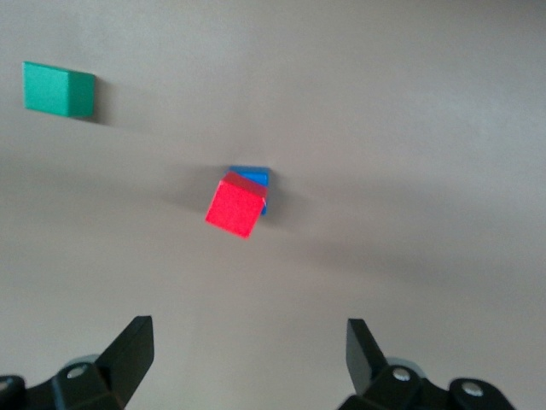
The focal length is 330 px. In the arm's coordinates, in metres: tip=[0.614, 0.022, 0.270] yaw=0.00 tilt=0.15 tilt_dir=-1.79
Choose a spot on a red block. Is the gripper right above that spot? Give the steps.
Red block: pixel (237, 202)
Going straight down, the gripper lands at: (271, 197)
Gap right in the picture ~ -0.031 m
Gap up in the picture ~ 0.016 m
Picture right, in the arm's axes = (cos(yaw), sin(yaw)) = (cos(0.00), sin(0.00)) = (1.000, 0.000)
Picture up, in the arm's axes = (-sin(yaw), cos(yaw)) = (0.000, 1.000)
Move = gap right * picture right + gap up * picture up = -0.031 * (1.000, 0.000) + 0.016 * (0.000, 1.000) = (-0.031, 0.016) m
Goal = tip + move = (0.614, 0.022) + (-0.031, 0.016) = (0.583, 0.038) m
Length of the move = sqrt((-0.031)**2 + 0.016**2) = 0.035 m
Lined up (within 0.02 m)? 0.035 >= 0.02, so no
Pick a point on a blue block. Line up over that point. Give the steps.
Blue block: pixel (258, 174)
Going straight down, the gripper lands at: (271, 197)
Gap right in the picture ~ -0.012 m
Gap up in the picture ~ 0.036 m
Picture right, in the arm's axes = (cos(yaw), sin(yaw)) = (cos(0.00), sin(0.00)) = (1.000, 0.000)
Picture up, in the arm's axes = (-sin(yaw), cos(yaw)) = (0.000, 1.000)
Move = gap right * picture right + gap up * picture up = -0.012 * (1.000, 0.000) + 0.036 * (0.000, 1.000) = (-0.012, 0.036) m
Goal = tip + move = (0.614, 0.022) + (-0.012, 0.036) = (0.602, 0.058) m
Length of the move = sqrt((-0.012)**2 + 0.036**2) = 0.038 m
Already lined up (within 0.02 m)? 0.038 >= 0.02, so no
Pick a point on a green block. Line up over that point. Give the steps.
Green block: pixel (54, 90)
Going straight down, the gripper lands at: (271, 197)
Gap right in the picture ~ -0.224 m
Gap up in the picture ~ 0.130 m
Picture right, in the arm's axes = (cos(yaw), sin(yaw)) = (cos(0.00), sin(0.00)) = (1.000, 0.000)
Picture up, in the arm's axes = (-sin(yaw), cos(yaw)) = (0.000, 1.000)
Move = gap right * picture right + gap up * picture up = -0.224 * (1.000, 0.000) + 0.130 * (0.000, 1.000) = (-0.224, 0.130) m
Goal = tip + move = (0.614, 0.022) + (-0.224, 0.130) = (0.390, 0.152) m
Length of the move = sqrt((-0.224)**2 + 0.130**2) = 0.259 m
Already lined up (within 0.02 m)? 0.259 >= 0.02, so no
